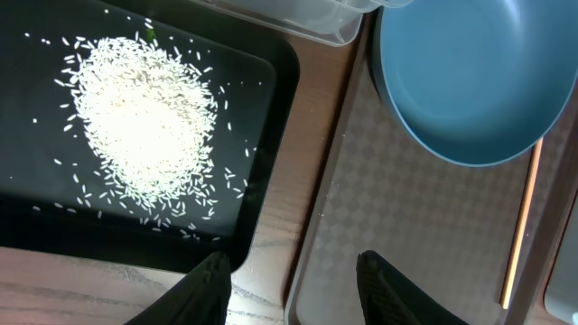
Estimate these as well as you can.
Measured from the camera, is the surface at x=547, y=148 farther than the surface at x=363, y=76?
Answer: Yes
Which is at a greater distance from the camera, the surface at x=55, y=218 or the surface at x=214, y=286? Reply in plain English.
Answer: My answer is the surface at x=55, y=218.
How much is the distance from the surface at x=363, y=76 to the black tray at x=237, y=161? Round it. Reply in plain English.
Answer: About 14 cm, straight-line.
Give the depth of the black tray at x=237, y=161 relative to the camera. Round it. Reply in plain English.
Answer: I'd say 25 cm.
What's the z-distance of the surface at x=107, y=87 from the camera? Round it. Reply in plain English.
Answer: Estimated at 22 cm.
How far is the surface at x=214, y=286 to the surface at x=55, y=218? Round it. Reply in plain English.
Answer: Roughly 22 cm in a straight line.
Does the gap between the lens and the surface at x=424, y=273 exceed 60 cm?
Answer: No
